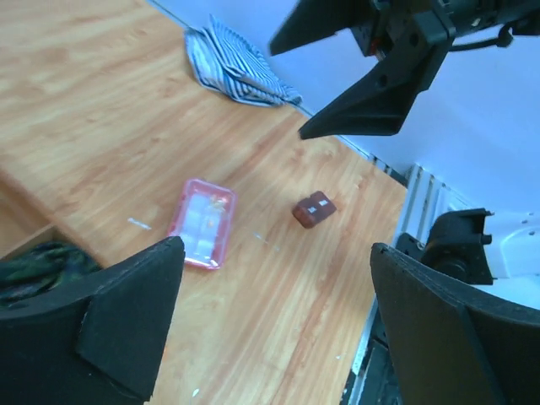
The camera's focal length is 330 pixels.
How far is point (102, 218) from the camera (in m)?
0.36
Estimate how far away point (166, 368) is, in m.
0.30
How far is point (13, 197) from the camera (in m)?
0.31
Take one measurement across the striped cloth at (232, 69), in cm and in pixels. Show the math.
Real span ≈ 22.6 cm
Endpoints: (184, 32), (279, 105)
Span in the image = √((279 − 184)² + (105 − 32)²) = 120 px
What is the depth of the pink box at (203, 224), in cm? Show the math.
Real span ≈ 6.6 cm
Endpoints: (174, 215), (229, 233)
Span in the image = √((229 − 174)² + (233 − 215)²) = 58 px
Distance = focal length × real span / span in the image = 330 × 6.6 / 58 = 37.6 cm
